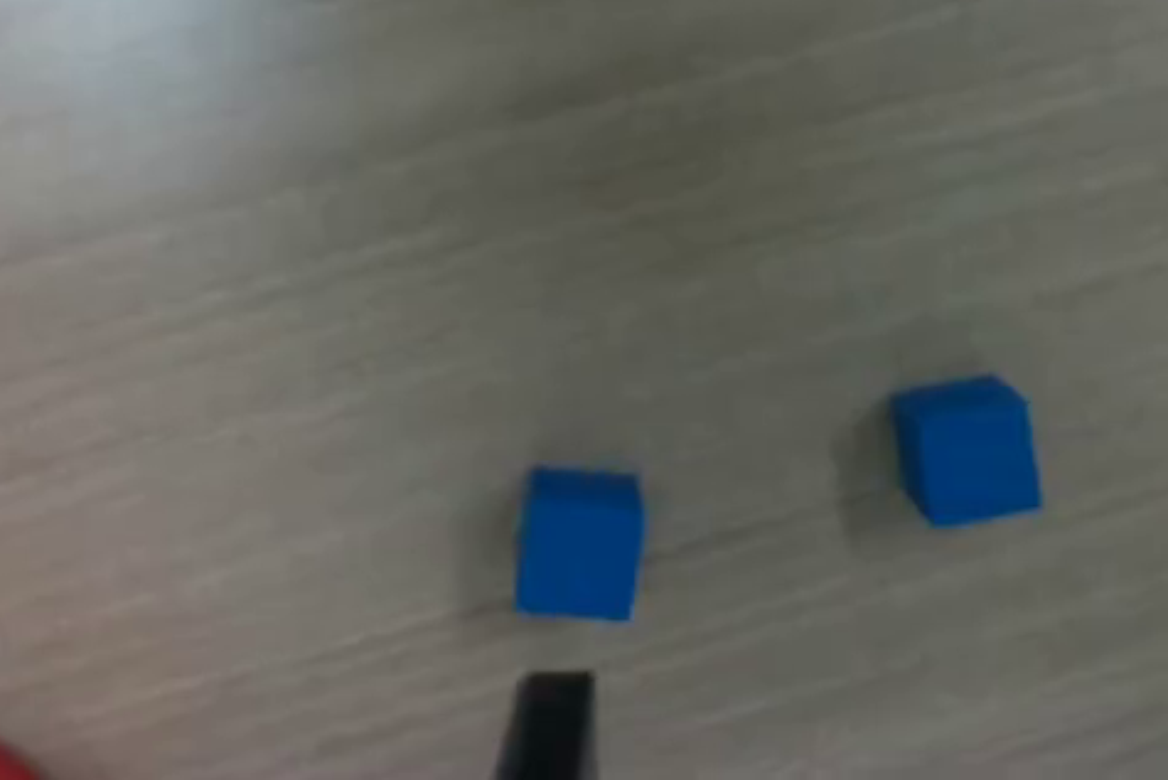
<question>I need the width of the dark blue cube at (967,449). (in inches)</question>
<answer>about 1.1 in</answer>
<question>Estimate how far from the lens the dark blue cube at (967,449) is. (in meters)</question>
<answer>about 0.329 m</answer>
